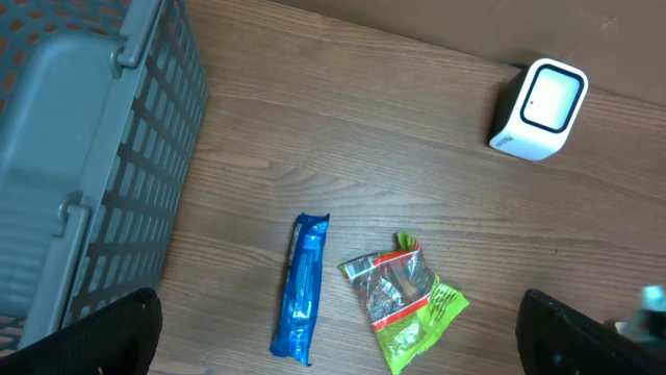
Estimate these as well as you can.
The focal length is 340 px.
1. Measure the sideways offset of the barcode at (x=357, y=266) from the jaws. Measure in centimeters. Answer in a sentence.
Taken left-right from the claw, the barcode at (x=357, y=266) is located 3.1 centimeters to the right.
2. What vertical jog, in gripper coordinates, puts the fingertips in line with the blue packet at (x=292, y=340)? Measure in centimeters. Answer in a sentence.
For the arm to point straight at the blue packet at (x=292, y=340), its up/down shift in the end effector's frame is 28.1 centimeters down.
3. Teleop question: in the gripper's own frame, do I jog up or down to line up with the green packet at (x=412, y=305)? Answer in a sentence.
In the gripper's frame, pointing straight at the green packet at (x=412, y=305) requires the gripper to move down.
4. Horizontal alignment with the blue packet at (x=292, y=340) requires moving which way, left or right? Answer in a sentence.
In this image, the blue packet at (x=292, y=340) sits on the gripper's left.
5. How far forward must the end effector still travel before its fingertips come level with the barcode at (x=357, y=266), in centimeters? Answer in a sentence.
For the fingertips to be even with the barcode at (x=357, y=266), the arm must advance 29.3 centimeters.
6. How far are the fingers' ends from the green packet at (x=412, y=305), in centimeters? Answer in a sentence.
From the fingertips, the distance to the green packet at (x=412, y=305) comes to 37.7 centimeters.
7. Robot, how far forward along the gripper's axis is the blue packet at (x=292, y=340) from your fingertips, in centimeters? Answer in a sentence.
The forward offset of the blue packet at (x=292, y=340) from the gripper's fingertips along the gripper's pointing direction is 22.2 centimeters.
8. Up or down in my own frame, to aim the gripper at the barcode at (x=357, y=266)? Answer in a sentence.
In the tool frame, the vertical direction toward the barcode at (x=357, y=266) is down.
